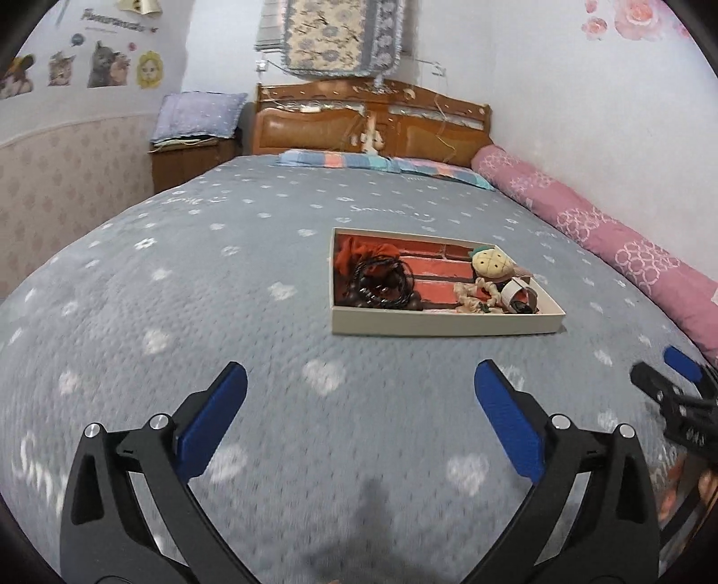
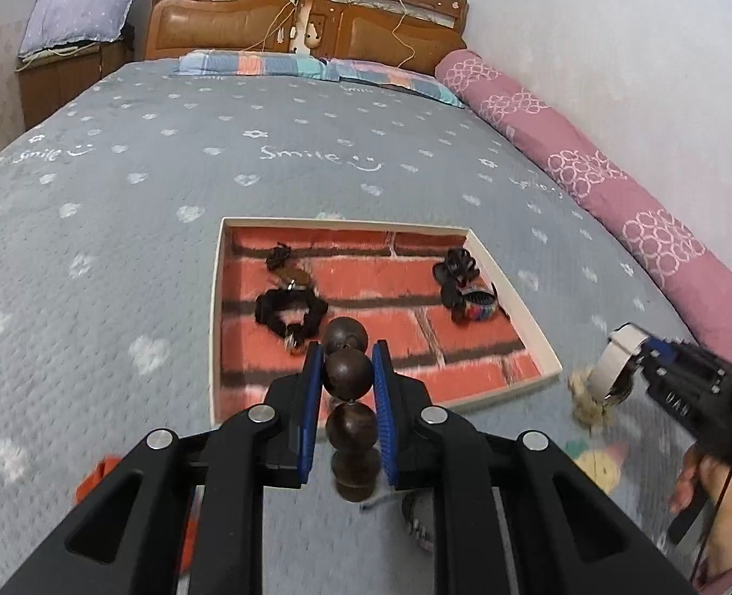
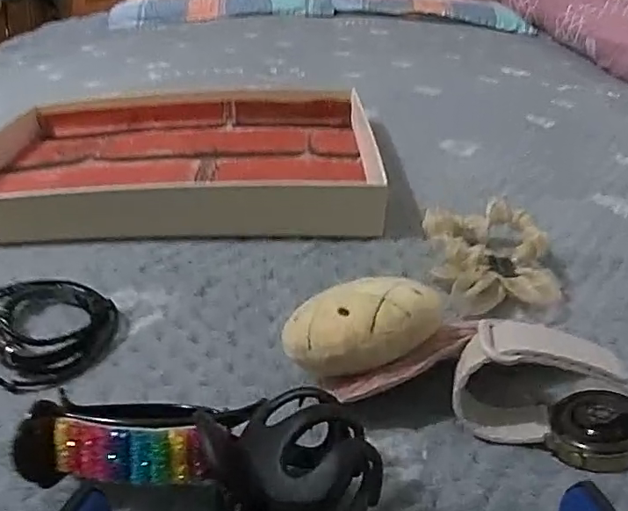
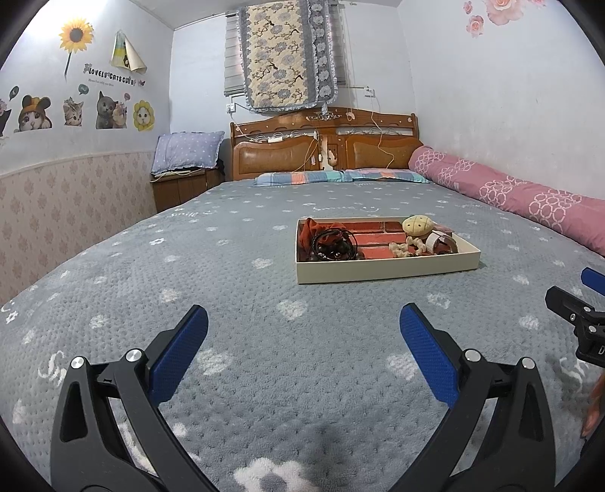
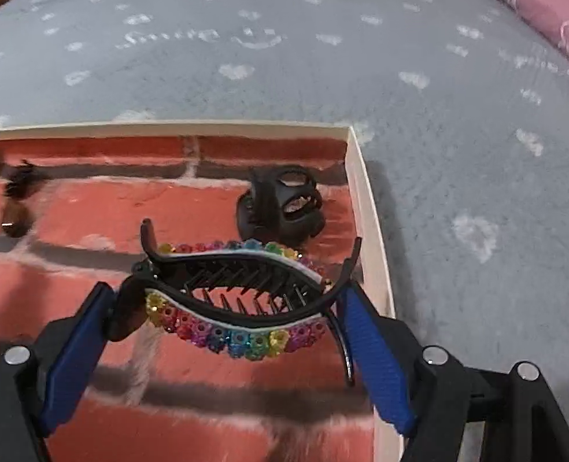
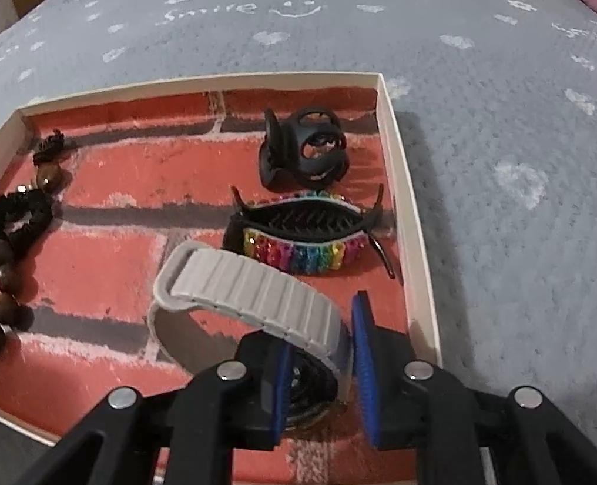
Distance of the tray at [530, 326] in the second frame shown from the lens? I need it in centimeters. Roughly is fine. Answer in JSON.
{"answer_cm": 35}
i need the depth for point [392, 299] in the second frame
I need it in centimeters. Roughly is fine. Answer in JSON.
{"answer_cm": 36}
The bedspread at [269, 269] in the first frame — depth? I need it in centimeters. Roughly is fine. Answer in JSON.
{"answer_cm": 40}
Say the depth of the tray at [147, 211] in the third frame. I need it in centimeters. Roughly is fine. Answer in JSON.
{"answer_cm": 31}
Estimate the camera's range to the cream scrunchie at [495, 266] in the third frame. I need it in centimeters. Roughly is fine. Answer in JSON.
{"answer_cm": 26}
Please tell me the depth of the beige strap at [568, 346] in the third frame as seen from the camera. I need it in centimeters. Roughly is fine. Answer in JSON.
{"answer_cm": 17}
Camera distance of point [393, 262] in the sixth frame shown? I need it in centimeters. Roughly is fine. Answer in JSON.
{"answer_cm": 18}
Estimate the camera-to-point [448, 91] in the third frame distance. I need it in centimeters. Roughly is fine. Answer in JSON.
{"answer_cm": 66}
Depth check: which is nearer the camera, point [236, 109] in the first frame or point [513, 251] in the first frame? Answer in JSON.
{"answer": "point [513, 251] in the first frame"}
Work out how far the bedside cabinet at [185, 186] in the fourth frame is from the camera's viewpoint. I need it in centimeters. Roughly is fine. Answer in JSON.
{"answer_cm": 179}
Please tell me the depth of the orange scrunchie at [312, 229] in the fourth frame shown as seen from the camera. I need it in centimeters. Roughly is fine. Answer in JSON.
{"answer_cm": 40}
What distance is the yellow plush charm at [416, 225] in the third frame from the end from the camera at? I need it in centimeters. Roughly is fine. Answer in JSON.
{"answer_cm": 40}
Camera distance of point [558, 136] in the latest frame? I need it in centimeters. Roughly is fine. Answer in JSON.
{"answer_cm": 22}
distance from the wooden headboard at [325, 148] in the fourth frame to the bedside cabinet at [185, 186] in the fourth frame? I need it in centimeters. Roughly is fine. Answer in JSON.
{"answer_cm": 126}
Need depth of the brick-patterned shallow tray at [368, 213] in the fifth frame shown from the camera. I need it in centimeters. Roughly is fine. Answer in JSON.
{"answer_cm": 20}
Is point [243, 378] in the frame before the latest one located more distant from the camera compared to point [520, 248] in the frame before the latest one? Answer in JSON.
{"answer": false}
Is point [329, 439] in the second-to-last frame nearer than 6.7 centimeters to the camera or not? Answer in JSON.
{"answer": false}
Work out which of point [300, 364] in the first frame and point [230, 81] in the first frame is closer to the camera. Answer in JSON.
{"answer": "point [300, 364] in the first frame"}
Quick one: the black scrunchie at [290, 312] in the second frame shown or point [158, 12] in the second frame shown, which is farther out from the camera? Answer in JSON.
{"answer": "point [158, 12] in the second frame shown"}
